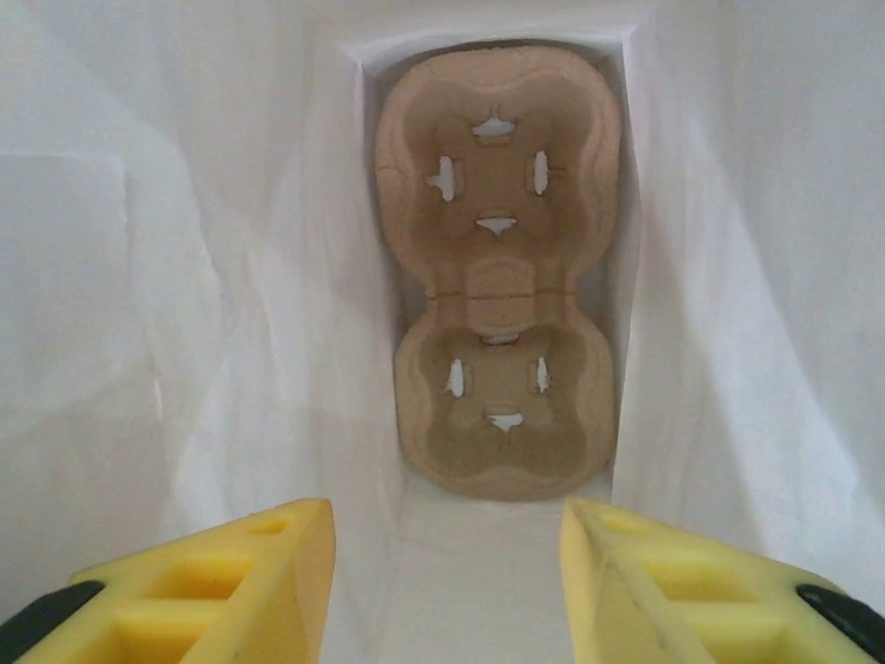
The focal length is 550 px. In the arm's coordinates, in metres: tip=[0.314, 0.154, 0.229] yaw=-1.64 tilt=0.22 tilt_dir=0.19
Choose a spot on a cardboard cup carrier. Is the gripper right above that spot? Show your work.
Cardboard cup carrier: pixel (498, 270)
Where the gripper would land: (467, 312)
Error right in the picture ≈ 0.015 m
Error up in the picture ≈ 0.021 m
Picture right, in the arm's axes = (cos(yaw), sin(yaw)) = (cos(-1.64), sin(-1.64)) = (-0.069, -0.998)
Picture up, in the arm's axes = (-sin(yaw), cos(yaw)) = (0.998, -0.069)
Move = error right × picture right + error up × picture up = 0.015 × (-0.069, -0.998) + 0.021 × (0.998, -0.069) = (0.020, -0.016) m
New position = tip + move = (0.314, 0.154) + (0.020, -0.016) = (0.334, 0.138) m
Distance to move = √(0.020² + (-0.016)²) = 0.026 m
Lined up (within 0.02 m)? 0.026 ≥ 0.02, so no
